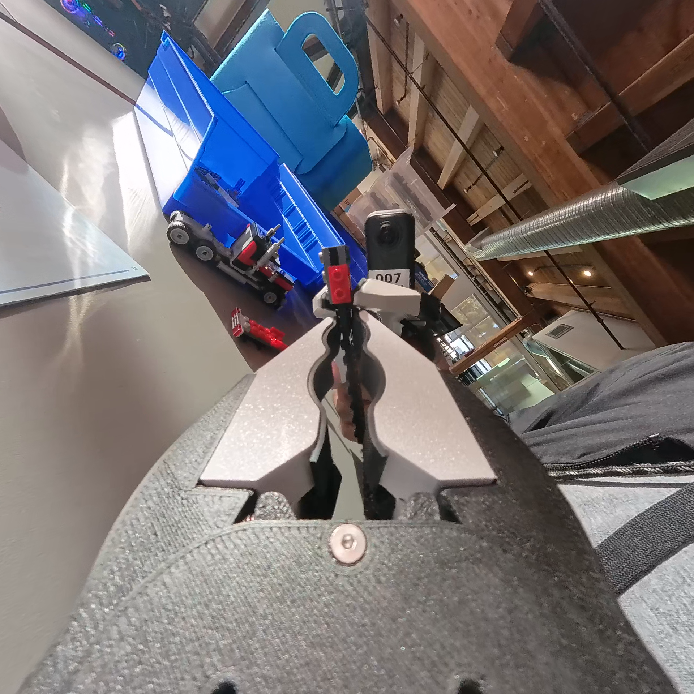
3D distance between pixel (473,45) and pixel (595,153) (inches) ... 67.3
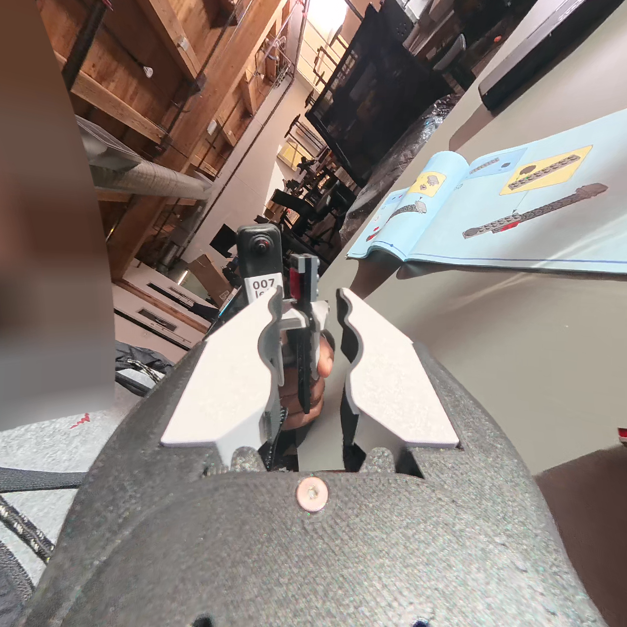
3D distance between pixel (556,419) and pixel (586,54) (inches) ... 13.2
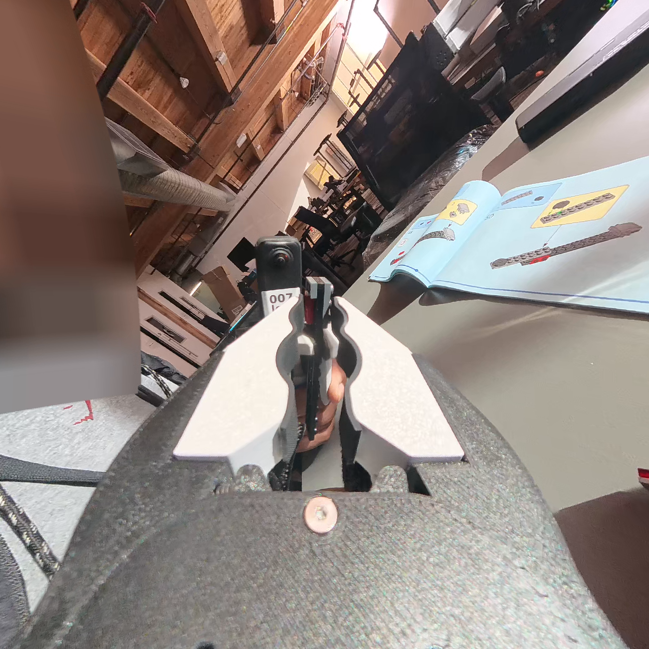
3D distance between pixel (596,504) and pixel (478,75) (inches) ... 59.3
